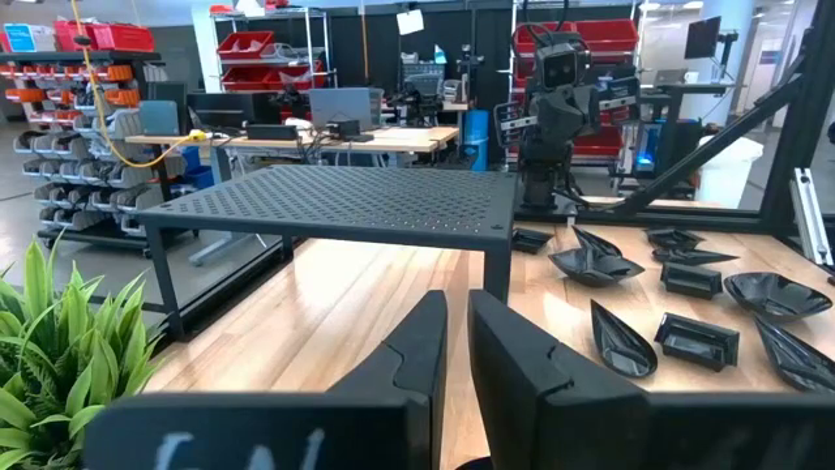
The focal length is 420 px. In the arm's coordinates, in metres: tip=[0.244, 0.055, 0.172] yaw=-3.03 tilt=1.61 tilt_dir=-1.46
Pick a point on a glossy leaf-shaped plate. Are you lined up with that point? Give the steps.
Glossy leaf-shaped plate: pixel (628, 354)
Where the gripper would land if lowered straight down: below the image
Gap right in the image ≈ 0.174 m
Gap up in the image ≈ 0.231 m
Image right, in the arm's axes = (cos(yaw), sin(yaw)) = (cos(-3.03), sin(-3.03)) = (-0.994, -0.111)
Image up, in the arm's axes = (-sin(yaw), cos(yaw)) = (0.111, -0.994)
Move = gap right × image right + gap up × image up = 0.174 × (-0.994, -0.111) + 0.231 × (0.111, -0.994) = (-0.147, -0.249) m
Goal = tip + move = (0.244, 0.055) + (-0.147, -0.249) = (0.097, -0.194) m
Distance to move = √((-0.147)² + (-0.249)²) = 0.289 m
Lined up (within 0.02 m)? 0.289 ≥ 0.02, so no
